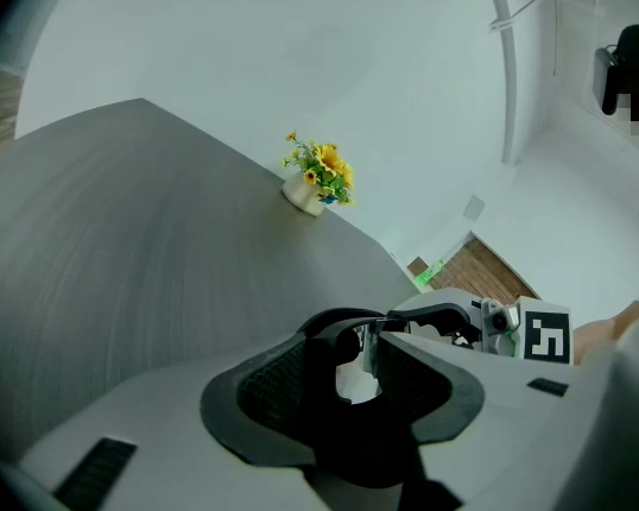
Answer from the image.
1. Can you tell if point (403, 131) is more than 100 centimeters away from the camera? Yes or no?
No.
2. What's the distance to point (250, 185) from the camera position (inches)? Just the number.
13.0
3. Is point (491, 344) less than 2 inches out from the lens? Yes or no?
No.
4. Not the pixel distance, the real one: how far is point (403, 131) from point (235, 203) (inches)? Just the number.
26.7
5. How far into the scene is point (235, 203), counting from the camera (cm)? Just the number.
24.7
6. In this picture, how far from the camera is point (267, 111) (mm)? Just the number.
390
